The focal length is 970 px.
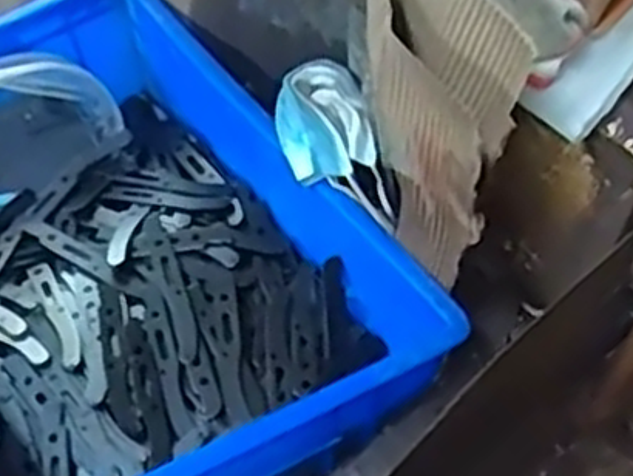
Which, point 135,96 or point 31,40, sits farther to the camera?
point 135,96

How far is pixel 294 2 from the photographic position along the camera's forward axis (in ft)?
2.100

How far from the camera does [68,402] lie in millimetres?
631

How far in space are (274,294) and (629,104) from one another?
281mm

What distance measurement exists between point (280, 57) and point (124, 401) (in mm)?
264

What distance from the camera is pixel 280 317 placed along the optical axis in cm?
67.7

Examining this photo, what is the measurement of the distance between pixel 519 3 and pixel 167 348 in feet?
1.055

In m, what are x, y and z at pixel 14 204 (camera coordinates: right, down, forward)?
(-0.228, -0.025, 0.742)

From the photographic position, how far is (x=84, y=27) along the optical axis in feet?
2.594

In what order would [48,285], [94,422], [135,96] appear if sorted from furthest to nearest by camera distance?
[135,96] → [48,285] → [94,422]

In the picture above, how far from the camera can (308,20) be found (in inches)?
25.32

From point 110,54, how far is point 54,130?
92mm

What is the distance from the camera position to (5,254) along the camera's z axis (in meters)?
0.715

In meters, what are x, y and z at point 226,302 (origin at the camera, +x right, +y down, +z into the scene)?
(-0.064, 0.045, 0.682)

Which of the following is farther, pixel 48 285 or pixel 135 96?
pixel 135 96

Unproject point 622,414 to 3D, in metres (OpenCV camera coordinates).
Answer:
(0.201, 0.116, 0.623)

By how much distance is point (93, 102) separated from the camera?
0.779 metres

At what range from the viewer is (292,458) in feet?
1.858

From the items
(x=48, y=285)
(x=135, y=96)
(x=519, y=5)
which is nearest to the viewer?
(x=519, y=5)

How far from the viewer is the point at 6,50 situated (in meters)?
0.746

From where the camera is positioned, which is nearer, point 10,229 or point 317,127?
point 317,127

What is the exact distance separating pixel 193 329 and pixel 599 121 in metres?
0.307

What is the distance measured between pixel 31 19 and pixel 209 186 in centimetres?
18.4
